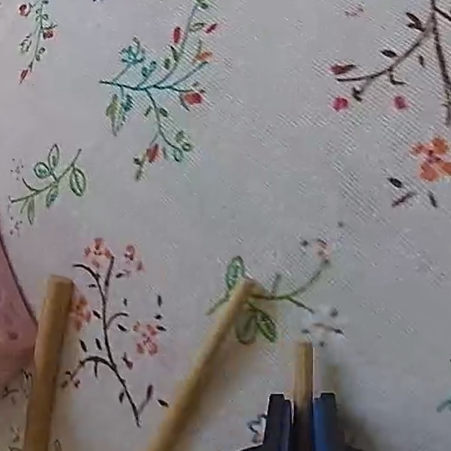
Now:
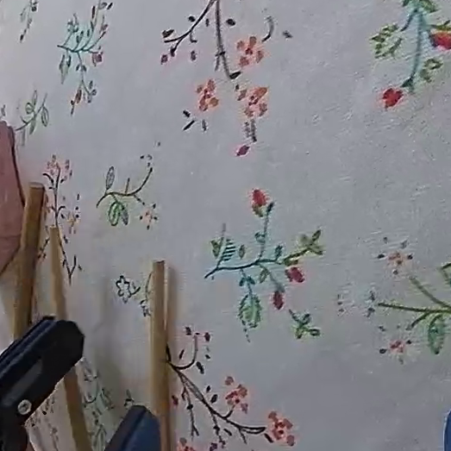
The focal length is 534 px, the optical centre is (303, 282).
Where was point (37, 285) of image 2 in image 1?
[60, 428]
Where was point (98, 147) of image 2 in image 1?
[201, 226]
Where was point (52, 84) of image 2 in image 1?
[92, 137]
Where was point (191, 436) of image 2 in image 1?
out of view
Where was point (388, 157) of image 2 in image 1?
out of view
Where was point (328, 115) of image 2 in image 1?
out of view
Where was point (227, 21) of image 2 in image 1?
out of view
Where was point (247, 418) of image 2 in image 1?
out of view
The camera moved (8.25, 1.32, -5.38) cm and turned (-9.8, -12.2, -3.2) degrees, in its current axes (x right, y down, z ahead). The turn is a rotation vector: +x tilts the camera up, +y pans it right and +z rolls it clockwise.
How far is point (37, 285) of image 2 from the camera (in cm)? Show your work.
Match in image 1: (60, 428)
Lens distortion: too large to triangulate
Estimated depth ≈ 23.5 cm
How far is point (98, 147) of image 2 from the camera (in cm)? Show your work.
Match in image 1: (201, 226)
Lens distortion: too large to triangulate
Estimated depth ≈ 18.9 cm
